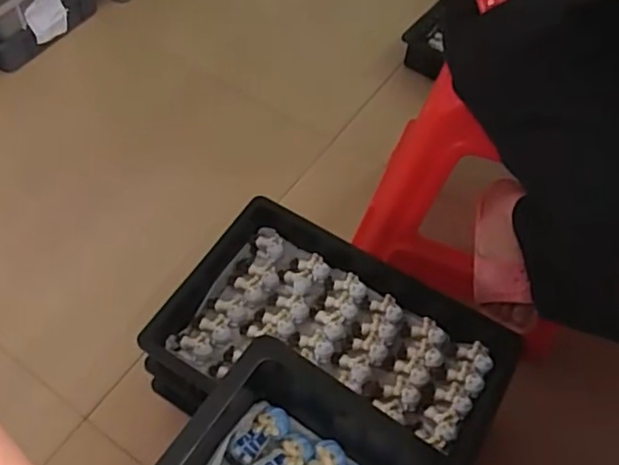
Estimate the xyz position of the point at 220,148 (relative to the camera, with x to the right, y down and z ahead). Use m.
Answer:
(-0.231, -0.219, 1.552)

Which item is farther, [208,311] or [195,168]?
[195,168]

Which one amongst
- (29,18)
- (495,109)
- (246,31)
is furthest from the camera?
(246,31)

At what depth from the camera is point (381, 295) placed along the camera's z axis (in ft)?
3.066

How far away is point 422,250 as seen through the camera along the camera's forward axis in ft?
3.438

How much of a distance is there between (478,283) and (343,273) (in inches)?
8.56

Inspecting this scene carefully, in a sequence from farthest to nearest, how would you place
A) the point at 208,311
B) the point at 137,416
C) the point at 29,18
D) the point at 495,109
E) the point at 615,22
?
the point at 29,18, the point at 137,416, the point at 208,311, the point at 495,109, the point at 615,22

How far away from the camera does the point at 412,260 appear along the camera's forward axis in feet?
3.488

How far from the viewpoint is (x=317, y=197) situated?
1.432 m

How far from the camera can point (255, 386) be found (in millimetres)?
536

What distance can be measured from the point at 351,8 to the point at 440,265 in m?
0.802

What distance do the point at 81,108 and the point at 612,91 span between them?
1.249 m

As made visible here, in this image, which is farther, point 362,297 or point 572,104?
point 362,297

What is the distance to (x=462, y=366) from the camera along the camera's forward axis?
88.6 cm

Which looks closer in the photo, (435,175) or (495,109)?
(495,109)

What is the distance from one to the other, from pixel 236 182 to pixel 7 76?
61.8cm

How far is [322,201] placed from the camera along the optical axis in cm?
142.7

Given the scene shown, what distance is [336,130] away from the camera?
143.4 centimetres

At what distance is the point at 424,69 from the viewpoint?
1.497m

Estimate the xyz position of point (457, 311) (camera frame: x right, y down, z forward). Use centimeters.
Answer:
(21.3, 11.4, 91.6)

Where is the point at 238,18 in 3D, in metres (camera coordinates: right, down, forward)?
(-0.195, -0.583, 1.635)

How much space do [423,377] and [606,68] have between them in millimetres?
446

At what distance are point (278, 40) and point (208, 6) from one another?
9.22 inches
